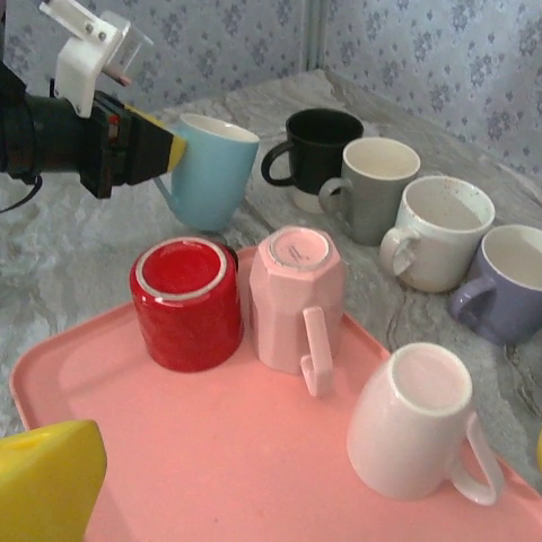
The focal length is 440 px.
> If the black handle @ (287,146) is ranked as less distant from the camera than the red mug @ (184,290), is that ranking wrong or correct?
wrong
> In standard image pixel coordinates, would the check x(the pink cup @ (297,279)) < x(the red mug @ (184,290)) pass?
no
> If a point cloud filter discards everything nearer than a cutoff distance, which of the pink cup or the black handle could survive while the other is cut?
the black handle
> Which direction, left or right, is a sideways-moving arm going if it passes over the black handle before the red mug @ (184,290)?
left
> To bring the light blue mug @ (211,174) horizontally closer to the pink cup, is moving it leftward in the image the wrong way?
yes
